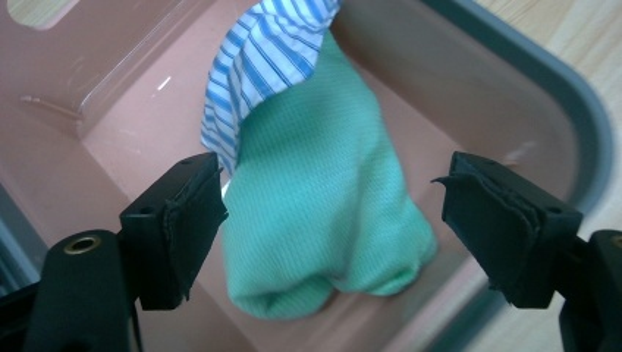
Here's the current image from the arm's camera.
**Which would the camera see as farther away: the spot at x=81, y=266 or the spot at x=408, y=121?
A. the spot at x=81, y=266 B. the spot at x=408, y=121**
B. the spot at x=408, y=121

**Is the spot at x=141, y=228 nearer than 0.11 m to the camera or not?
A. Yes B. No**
A. Yes

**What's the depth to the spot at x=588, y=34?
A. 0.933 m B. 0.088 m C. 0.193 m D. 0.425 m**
C. 0.193 m

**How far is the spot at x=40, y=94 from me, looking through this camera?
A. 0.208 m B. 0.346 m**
A. 0.208 m

